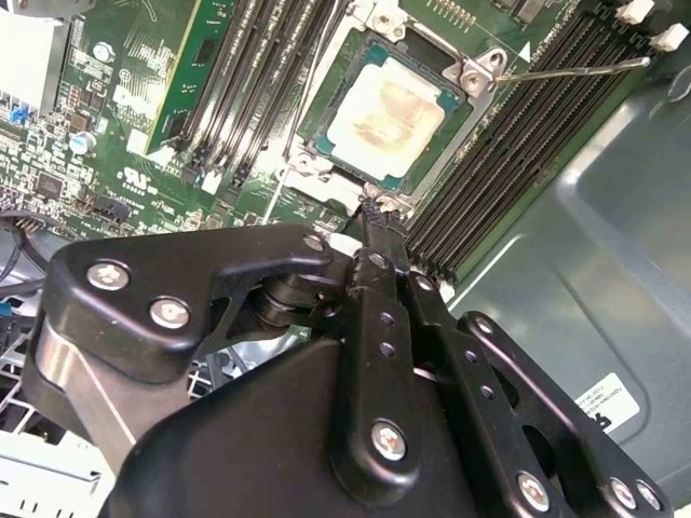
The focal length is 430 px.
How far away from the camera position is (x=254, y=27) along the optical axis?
17.6 centimetres

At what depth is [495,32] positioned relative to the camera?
17.9 cm

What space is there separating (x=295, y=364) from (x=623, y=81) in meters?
0.20

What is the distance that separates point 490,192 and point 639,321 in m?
0.09

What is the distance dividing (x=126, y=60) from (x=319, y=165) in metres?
0.10

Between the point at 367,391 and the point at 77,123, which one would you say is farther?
the point at 77,123

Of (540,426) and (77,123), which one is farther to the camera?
(77,123)

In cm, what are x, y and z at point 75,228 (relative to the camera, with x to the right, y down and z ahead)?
(-14.6, -1.6, 23.1)

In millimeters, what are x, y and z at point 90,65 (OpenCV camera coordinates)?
(-111, -84, 186)

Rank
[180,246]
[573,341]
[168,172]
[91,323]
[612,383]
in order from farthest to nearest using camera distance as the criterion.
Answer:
[168,172], [573,341], [612,383], [180,246], [91,323]

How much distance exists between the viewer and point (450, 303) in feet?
0.83

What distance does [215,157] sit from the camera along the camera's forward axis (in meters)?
0.20

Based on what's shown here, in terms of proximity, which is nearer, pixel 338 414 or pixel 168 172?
pixel 338 414

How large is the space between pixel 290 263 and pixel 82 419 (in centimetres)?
5.4

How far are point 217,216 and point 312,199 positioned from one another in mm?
52

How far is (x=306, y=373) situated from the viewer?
0.07 meters

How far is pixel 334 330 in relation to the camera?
9.8 cm

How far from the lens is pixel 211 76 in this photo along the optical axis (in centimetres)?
18.4

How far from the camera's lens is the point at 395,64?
0.18 meters

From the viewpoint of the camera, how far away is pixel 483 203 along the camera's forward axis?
0.22m

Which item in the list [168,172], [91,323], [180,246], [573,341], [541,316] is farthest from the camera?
[168,172]

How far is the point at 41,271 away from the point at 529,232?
0.26 meters

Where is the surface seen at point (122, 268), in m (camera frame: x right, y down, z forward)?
(-0.038, 0.002, 0.073)
